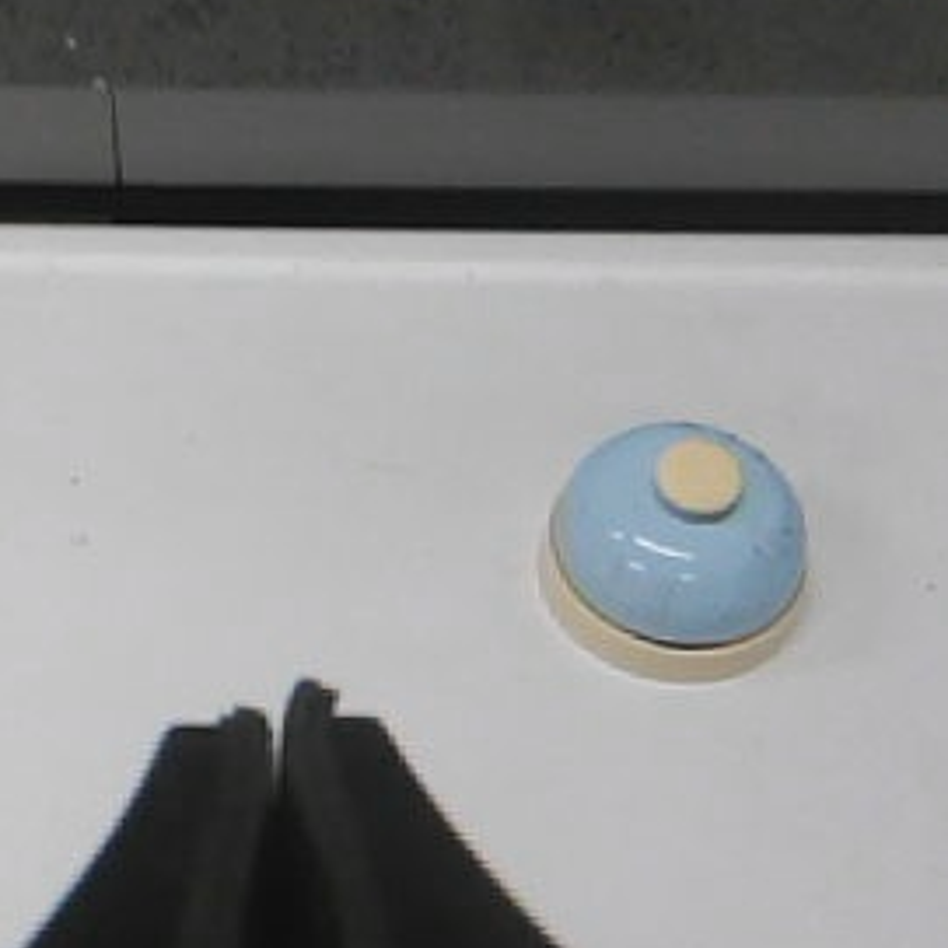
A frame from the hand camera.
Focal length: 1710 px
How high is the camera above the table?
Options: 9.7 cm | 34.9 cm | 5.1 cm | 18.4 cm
34.9 cm

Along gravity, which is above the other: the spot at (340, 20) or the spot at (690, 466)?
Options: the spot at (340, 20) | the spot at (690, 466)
the spot at (340, 20)

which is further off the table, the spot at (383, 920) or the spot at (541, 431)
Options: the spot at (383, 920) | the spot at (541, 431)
the spot at (383, 920)

